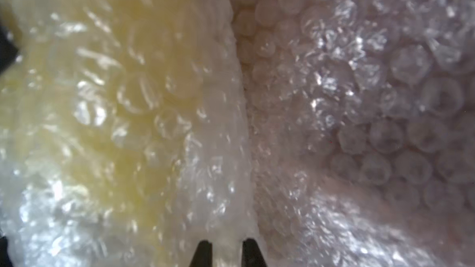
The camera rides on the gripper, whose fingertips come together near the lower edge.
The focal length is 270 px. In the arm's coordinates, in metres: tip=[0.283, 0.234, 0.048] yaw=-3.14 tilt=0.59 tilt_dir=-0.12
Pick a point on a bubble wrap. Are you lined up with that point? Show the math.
Bubble wrap: at (433, 234)
Spot straight below the gripper: (275, 195)
Offset right in the image ≈ 0.056 m
Offset up in the image ≈ 0.012 m (as if seen from straight overhead; perspective puts the point's pixel below the landing spot)
Image right, in the arm's axes = (cos(yaw), sin(yaw)) = (cos(-3.14), sin(-3.14)) = (-1.000, -0.002)
Image up, in the arm's axes = (-sin(yaw), cos(yaw)) = (0.002, -1.000)
Move = offset right * image right + offset up * image up = 0.056 * (-1.000, -0.002) + 0.012 * (0.002, -1.000) = (-0.056, -0.012) m
New position = tip + move = (0.283, 0.234) + (-0.056, -0.012) = (0.227, 0.222) m
Distance to move = sqrt((-0.056)^2 + (-0.012)^2) = 0.057 m
Lined up (within 0.02 m)? 0.057 >= 0.02, so no
